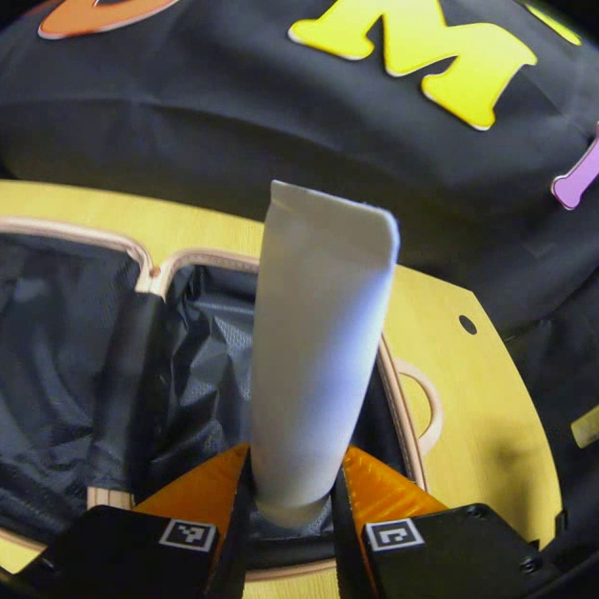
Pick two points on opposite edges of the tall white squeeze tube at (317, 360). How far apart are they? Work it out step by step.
Actual span: about 3.3 cm
Opposite edges: (254, 349), (373, 370)
Apparent span = sqrt((373 - 254)^2 + (370 - 349)^2) = 121 px
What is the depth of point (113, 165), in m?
0.329
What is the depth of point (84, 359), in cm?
17.4
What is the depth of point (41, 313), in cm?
17.4
